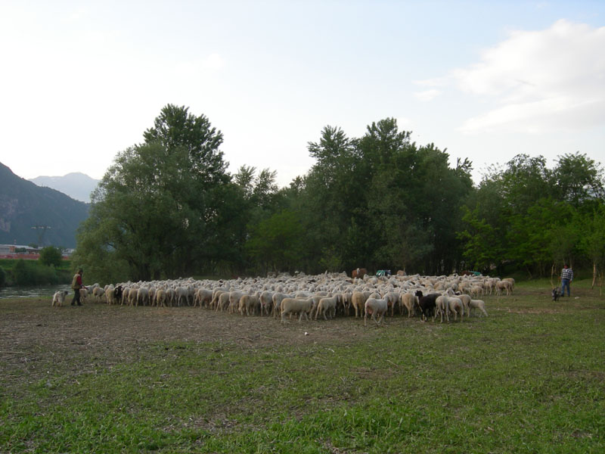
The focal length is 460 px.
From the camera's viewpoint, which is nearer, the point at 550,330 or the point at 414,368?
the point at 414,368

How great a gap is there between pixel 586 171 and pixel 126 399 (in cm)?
4626

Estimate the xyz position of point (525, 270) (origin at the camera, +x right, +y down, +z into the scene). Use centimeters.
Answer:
(1986, 386, 4072)

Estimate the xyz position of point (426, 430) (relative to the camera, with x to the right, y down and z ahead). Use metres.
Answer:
(1.46, 2.40, 5.42)

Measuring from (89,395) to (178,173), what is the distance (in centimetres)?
3253

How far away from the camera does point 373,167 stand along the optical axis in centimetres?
4306

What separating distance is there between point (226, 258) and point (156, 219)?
992 centimetres

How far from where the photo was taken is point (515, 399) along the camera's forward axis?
6.40m

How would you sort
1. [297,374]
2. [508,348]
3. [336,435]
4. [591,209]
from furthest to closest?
[591,209], [508,348], [297,374], [336,435]

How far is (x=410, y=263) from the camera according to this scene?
3978 centimetres

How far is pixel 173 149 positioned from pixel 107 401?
125ft

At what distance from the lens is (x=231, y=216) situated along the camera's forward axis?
1767 inches

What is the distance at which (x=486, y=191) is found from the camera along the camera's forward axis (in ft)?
136

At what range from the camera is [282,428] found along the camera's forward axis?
548 cm

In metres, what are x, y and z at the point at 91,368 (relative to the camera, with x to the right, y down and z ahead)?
(-3.87, 2.58, 8.38)

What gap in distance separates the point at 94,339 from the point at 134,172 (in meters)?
26.7

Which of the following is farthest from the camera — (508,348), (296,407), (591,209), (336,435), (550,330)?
(591,209)

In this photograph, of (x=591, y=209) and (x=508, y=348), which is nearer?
(x=508, y=348)

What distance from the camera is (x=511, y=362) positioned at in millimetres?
8414

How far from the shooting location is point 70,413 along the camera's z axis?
5980 mm

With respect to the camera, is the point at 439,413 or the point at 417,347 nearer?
the point at 439,413

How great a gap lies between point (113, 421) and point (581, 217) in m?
37.1

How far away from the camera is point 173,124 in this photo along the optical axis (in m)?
44.7
